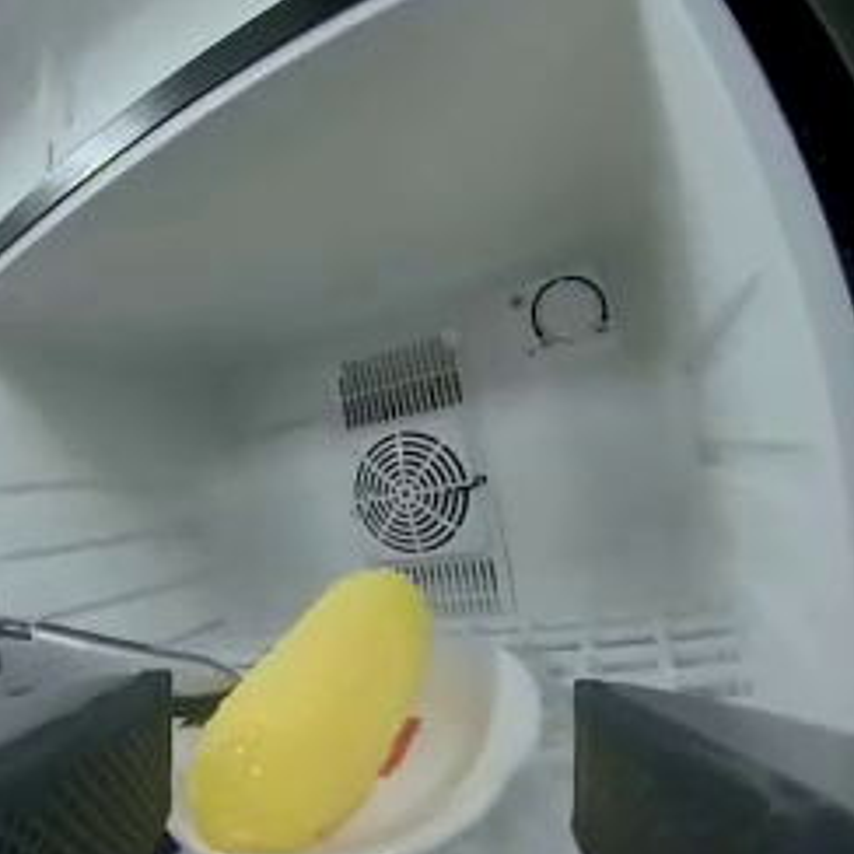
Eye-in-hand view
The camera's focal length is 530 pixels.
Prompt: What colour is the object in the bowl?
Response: The object in the bowl is yellow.

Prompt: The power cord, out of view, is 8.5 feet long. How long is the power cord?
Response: 8.5 feet

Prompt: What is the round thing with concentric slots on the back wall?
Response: A fan vent cover

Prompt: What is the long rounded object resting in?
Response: It is resting in a white bowl.

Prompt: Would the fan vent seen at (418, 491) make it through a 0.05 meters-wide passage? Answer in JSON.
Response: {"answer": false}

